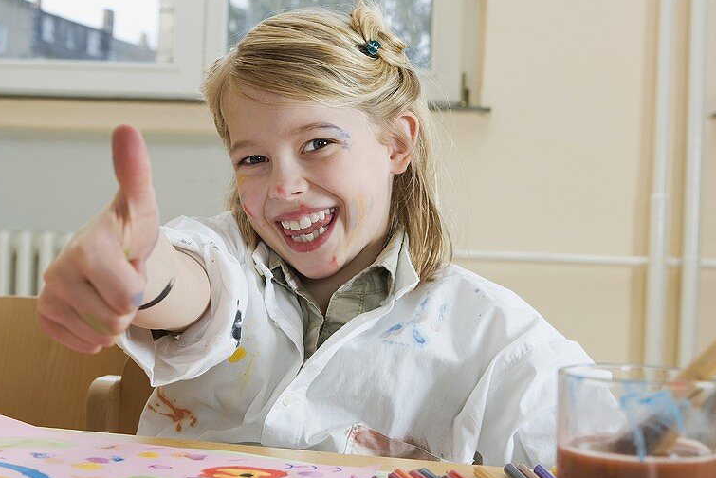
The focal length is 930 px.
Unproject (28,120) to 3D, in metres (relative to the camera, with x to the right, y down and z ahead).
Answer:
(-0.76, -0.27, 2.12)

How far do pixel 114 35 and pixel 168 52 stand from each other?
15 cm

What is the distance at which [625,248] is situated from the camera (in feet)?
6.68

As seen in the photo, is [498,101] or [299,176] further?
[498,101]

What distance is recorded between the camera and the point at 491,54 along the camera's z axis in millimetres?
2044

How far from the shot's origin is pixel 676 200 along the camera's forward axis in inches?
80.8

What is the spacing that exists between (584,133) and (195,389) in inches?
52.5

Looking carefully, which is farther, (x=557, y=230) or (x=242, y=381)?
(x=557, y=230)

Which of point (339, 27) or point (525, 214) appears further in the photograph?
point (525, 214)

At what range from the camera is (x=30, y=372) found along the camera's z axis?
3.88ft

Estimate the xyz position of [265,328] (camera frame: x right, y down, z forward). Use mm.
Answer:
(-96, 93, 956)

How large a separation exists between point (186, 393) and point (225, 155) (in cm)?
134

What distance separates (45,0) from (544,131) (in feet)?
4.20

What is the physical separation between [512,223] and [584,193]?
17 cm

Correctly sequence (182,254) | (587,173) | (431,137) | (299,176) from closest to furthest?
(182,254)
(299,176)
(431,137)
(587,173)

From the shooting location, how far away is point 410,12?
2.25 metres

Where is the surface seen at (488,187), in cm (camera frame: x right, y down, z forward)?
(29, -11, 204)

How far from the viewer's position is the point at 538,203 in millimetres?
2039

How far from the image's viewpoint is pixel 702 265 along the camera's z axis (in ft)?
6.66

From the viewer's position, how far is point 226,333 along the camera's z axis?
2.56ft

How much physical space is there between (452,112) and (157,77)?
74 cm

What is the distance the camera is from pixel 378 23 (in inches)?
44.0

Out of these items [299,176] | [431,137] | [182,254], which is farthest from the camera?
[431,137]
